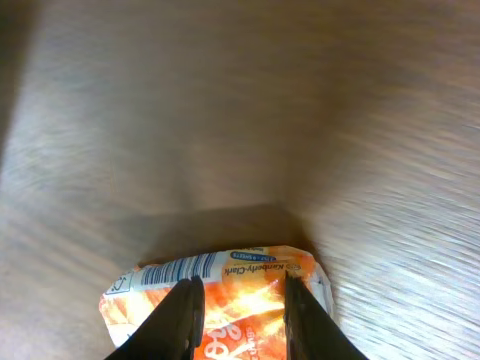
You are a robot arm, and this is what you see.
Measure the gap from the fingertips to the crinkled orange-and-white plastic snack packet. Answer: 0.7 centimetres
